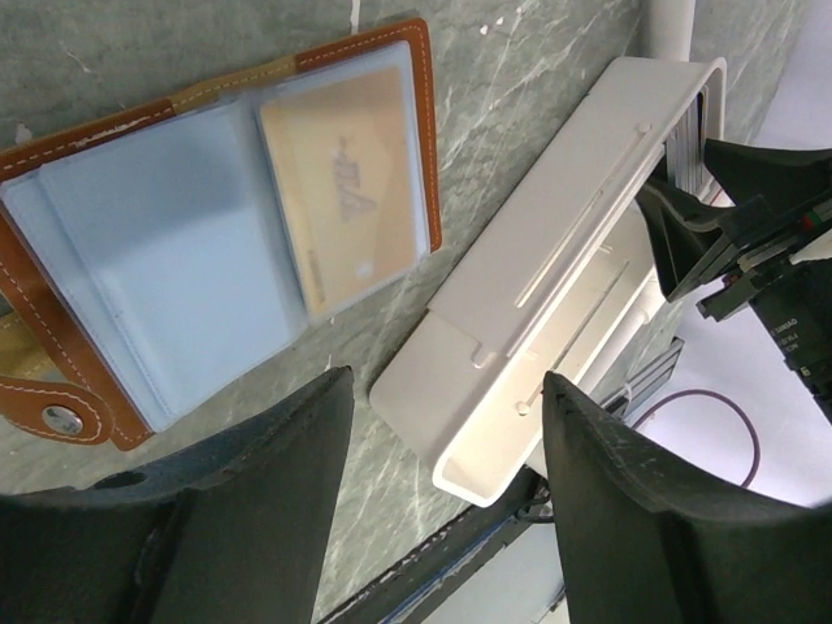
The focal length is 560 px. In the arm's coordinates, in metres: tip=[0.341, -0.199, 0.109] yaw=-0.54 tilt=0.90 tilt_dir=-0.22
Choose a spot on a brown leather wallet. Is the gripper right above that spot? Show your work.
Brown leather wallet: at (31, 345)
Going straight down, the gripper lands at: (263, 269)
Gap right in the image ≈ -0.068 m
Gap up in the image ≈ 0.004 m
Image right, in the arm's axes = (cos(yaw), sin(yaw)) = (cos(-0.54), sin(-0.54)) = (0.858, -0.514)
Image up, in the arm's axes = (-sin(yaw), cos(yaw)) = (0.514, 0.858)
Move = gap right · image right + gap up · image up = -0.068 · (0.858, -0.514) + 0.004 · (0.514, 0.858) = (-0.056, 0.038) m
Target = tip + move = (0.341, -0.199) + (-0.056, 0.038) = (0.285, -0.161) m
Length of the move = √((-0.056)² + 0.038²) = 0.068 m
Lined up (within 0.02 m)? 0.068 ≥ 0.02, so no
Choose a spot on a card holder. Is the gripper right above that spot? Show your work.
Card holder: at (155, 237)
Going straight down, the gripper lands at: (263, 269)
Gap right in the image ≈ -0.030 m
Gap up in the image ≈ 0.025 m
Image right, in the arm's axes = (cos(yaw), sin(yaw)) = (cos(-0.54), sin(-0.54)) = (0.858, -0.514)
Image up, in the arm's axes = (-sin(yaw), cos(yaw)) = (0.514, 0.858)
Move = gap right · image right + gap up · image up = -0.030 · (0.858, -0.514) + 0.025 · (0.514, 0.858) = (-0.013, 0.037) m
Target = tip + move = (0.341, -0.199) + (-0.013, 0.037) = (0.328, -0.162) m
Length of the move = √((-0.013)² + 0.037²) = 0.039 m
Lined up (within 0.02 m)? 0.039 ≥ 0.02, so no
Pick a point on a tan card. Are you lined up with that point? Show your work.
Tan card: at (334, 126)
Going straight down, the gripper lands at: (263, 269)
Gap right in the image ≈ 0.036 m
Gap up in the image ≈ 0.041 m
Image right, in the arm's axes = (cos(yaw), sin(yaw)) = (cos(-0.54), sin(-0.54)) = (0.858, -0.514)
Image up, in the arm's axes = (-sin(yaw), cos(yaw)) = (0.514, 0.858)
Move = gap right · image right + gap up · image up = 0.036 · (0.858, -0.514) + 0.041 · (0.514, 0.858) = (0.052, 0.017) m
Target = tip + move = (0.341, -0.199) + (0.052, 0.017) = (0.393, -0.182) m
Length of the move = √(0.052² + 0.017²) = 0.055 m
Lined up (within 0.02 m)? 0.055 ≥ 0.02, so no
